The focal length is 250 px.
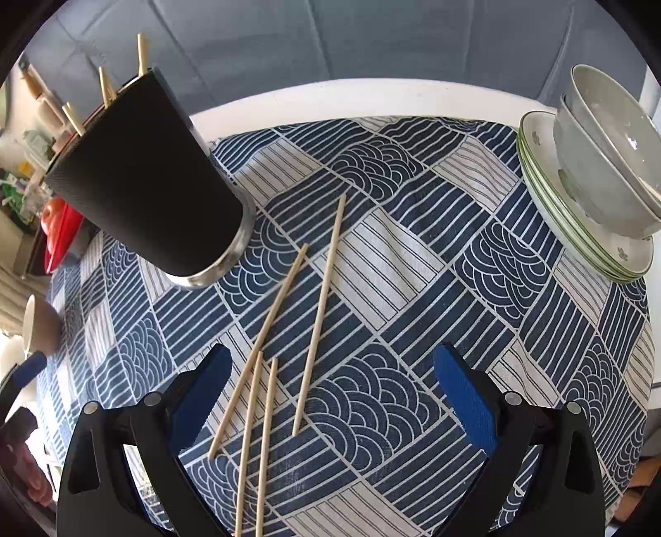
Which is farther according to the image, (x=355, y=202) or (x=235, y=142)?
(x=235, y=142)

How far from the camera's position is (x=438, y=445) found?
13.1 centimetres

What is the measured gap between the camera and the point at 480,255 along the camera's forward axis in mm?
175

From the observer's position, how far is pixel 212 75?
278 millimetres

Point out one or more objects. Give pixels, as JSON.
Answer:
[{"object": "brown cup", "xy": [39, 326]}]

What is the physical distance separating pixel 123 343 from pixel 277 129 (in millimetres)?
305

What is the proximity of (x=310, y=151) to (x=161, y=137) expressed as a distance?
0.169 meters

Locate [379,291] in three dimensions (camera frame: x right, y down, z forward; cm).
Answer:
(3.6, 1.2, 17.9)

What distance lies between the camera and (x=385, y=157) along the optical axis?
0.227 metres

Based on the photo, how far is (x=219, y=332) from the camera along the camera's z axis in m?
0.188

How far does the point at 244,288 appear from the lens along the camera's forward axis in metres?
0.199

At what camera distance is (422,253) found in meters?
0.184

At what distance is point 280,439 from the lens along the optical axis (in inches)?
5.91

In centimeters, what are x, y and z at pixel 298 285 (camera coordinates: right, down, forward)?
(-2.4, 0.8, 19.3)

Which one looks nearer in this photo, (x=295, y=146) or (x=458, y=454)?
(x=458, y=454)

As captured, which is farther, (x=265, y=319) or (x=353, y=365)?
(x=265, y=319)

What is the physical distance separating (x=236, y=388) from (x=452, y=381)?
14.8 cm

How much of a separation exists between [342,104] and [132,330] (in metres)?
0.373
